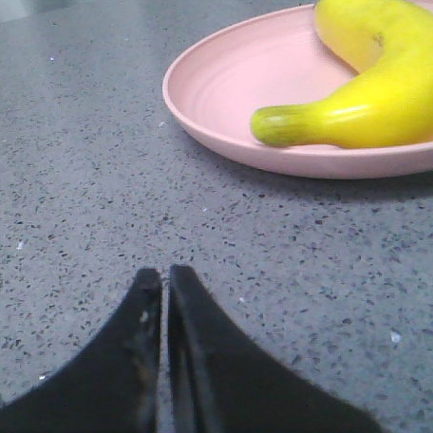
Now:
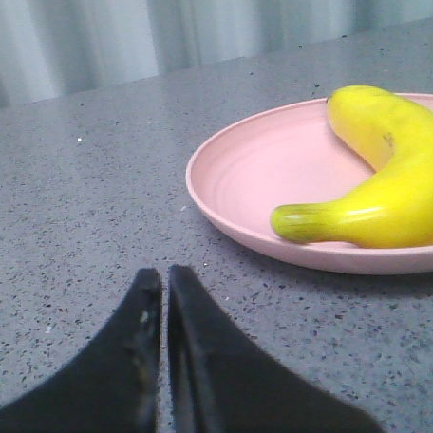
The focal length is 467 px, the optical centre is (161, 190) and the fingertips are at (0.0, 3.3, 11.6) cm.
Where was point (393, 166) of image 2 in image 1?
[382, 64]
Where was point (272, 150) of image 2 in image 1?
[255, 61]
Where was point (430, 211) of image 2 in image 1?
[419, 107]
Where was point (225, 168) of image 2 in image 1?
[206, 80]
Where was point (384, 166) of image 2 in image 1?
[372, 66]
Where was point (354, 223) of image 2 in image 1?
[338, 123]
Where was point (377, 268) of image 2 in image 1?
[361, 171]
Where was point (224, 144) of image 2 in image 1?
[205, 56]
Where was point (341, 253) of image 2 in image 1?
[323, 155]
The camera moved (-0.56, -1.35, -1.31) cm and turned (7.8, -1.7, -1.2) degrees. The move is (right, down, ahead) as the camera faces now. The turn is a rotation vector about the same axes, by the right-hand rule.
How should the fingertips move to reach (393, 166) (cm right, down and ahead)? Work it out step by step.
Same point in image 1: (382, 64)
Lens distortion: small
Corrected for the turn = (382, 64) rotated by (-7.8, 1.7, 1.2) degrees = (395, 134)
Parallax in y = 134 - 166 = -32 px
Pixels from centre = 134 - 190 = -56 px
Depth = (focal length * move down - pixels from centre * move ahead) / parallax = (467 * (-1.35) - (-56) * (-1.31)) / (-32) = (-630.45 - 73.36) / (-32) = -703.81 / (-32) = 22.0 cm
Right of the camera = (x - centre x) * depth / focal length = (393 - 161) * 22.0 / 467 = 10.9 cm
Down from the camera = (y - centre y) * depth / focal length = (166 - 190) * 22.0 / 467 = -1.1 cm
Offset = (right, down, depth) - fingertips = (10.9, -1.1, 22.0) - (0.0, 3.3, 11.6) = (10.9, -4.4, 10.4) cm
Between the fingers? no
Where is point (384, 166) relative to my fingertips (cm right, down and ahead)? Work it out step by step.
Same point in image 1: (372, 66)
Lens distortion: small
Corrected for the turn = (372, 66) rotated by (-7.8, 1.7, 1.2) degrees = (385, 135)
Parallax in y = 135 - 166 = -31 px
Pixels from centre = 135 - 190 = -55 px
Depth = (focal length * move down - pixels from centre * move ahead) / parallax = (467 * (-1.35) - (-55) * (-1.31)) / (-31) = (-630.45 - 72.05) / (-31) = -702.5 / (-31) = 22.7 cm
Right of the camera = (x - centre x) * depth / focal length = (384 - 161) * 22.7 / 467 = 10.8 cm
Down from the camera = (y - centre y) * depth / focal length = (166 - 190) * 22.7 / 467 = -1.2 cm
Offset = (right, down, depth) - fingertips = (10.8, -1.2, 22.7) - (0.0, 3.3, 11.6) = (10.8, -4.5, 11.1) cm
Between the fingers? no
